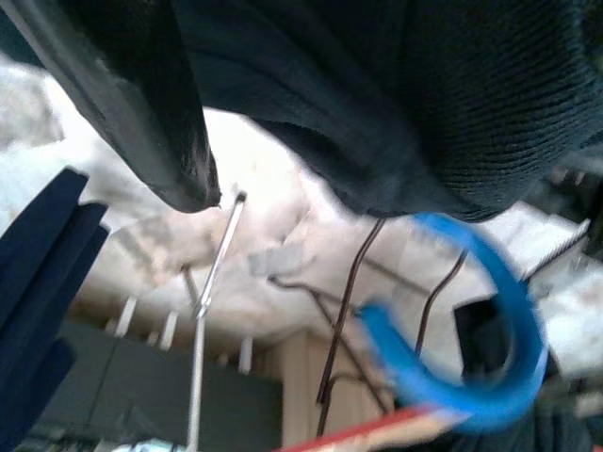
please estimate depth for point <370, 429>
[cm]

63.6

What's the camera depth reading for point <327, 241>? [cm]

125.6

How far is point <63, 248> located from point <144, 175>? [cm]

97.8

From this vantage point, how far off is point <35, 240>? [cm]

85.6

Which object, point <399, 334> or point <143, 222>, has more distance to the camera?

point <143, 222>

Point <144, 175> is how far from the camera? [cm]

7.4

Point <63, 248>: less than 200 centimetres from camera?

yep

